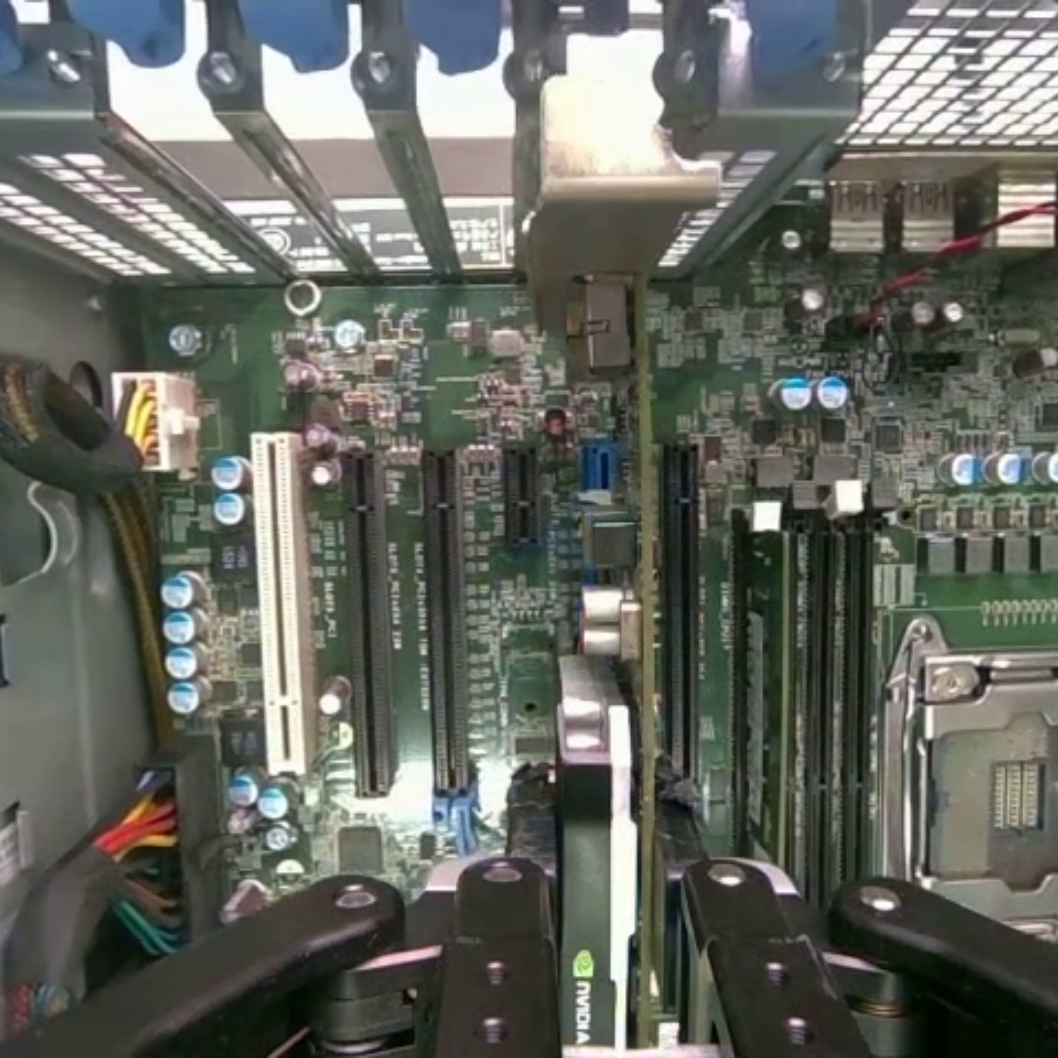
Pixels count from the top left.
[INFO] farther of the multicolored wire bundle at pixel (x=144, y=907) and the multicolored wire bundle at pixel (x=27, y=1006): the multicolored wire bundle at pixel (x=144, y=907)
